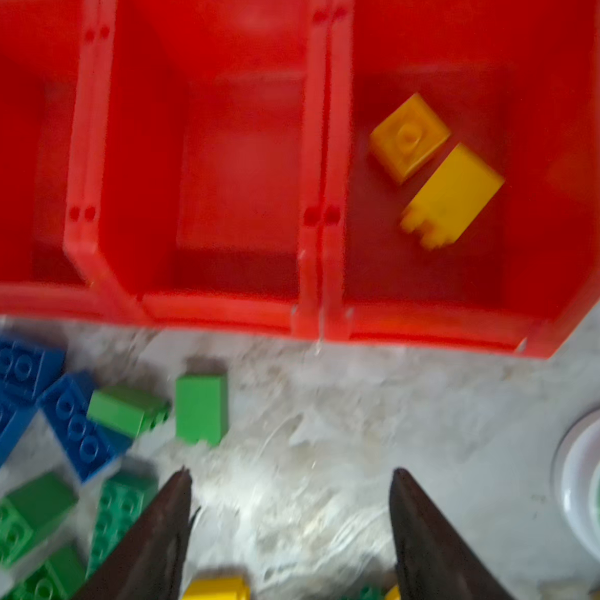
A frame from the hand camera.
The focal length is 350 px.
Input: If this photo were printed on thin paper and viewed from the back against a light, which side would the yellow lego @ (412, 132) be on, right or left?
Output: Left
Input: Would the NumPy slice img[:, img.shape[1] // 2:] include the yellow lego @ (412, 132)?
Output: Yes
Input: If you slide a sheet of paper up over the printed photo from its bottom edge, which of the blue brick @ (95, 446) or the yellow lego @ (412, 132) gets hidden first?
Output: The blue brick
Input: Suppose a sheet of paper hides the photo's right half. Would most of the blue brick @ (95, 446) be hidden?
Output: No
